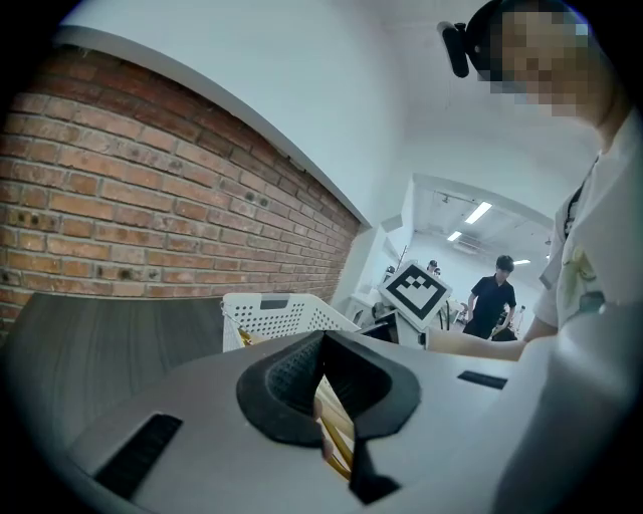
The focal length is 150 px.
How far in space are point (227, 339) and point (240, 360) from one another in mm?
232

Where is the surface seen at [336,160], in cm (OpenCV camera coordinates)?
(6.7, -48.5, 68.7)

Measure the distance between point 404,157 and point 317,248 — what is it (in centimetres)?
142.2

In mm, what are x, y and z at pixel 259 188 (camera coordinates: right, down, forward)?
(-264, -286, 579)

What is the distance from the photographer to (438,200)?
3.089 metres

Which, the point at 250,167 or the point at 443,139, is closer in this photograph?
the point at 250,167

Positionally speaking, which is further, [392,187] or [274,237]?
[392,187]

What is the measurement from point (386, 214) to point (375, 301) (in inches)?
33.99

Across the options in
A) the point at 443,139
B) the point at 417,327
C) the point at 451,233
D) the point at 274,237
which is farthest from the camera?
the point at 451,233

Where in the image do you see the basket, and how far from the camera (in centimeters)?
(277, 315), 36.6 centimeters

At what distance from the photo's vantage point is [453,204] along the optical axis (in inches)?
114.73

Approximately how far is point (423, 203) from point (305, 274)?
13.541ft

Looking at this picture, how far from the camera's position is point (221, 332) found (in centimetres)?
40.8

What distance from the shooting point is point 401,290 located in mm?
153

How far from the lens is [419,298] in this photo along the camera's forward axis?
14.1cm

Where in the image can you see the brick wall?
(151, 200)

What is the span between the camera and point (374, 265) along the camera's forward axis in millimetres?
1727

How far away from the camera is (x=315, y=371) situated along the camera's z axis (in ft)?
0.298

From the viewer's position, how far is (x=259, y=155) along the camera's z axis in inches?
20.44
